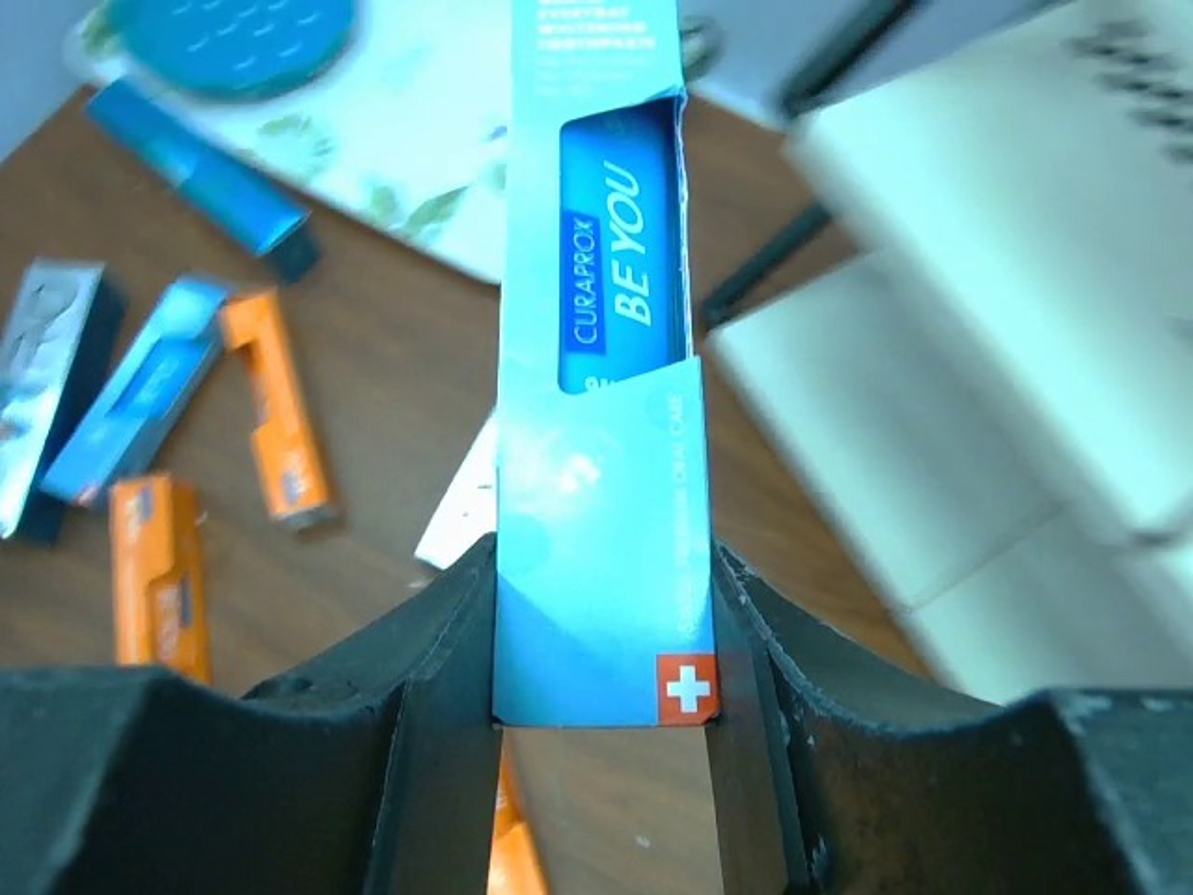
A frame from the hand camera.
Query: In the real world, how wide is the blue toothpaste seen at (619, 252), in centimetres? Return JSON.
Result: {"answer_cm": 2.3}
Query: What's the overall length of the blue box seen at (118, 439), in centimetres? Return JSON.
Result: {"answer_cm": 17.0}
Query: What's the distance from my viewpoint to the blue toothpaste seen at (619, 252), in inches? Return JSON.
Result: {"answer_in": 5.7}
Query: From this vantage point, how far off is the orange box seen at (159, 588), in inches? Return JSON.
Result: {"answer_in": 17.4}
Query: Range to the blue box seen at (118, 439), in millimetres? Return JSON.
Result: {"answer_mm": 467}
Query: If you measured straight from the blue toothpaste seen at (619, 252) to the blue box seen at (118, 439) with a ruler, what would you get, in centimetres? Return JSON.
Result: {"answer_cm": 45.5}
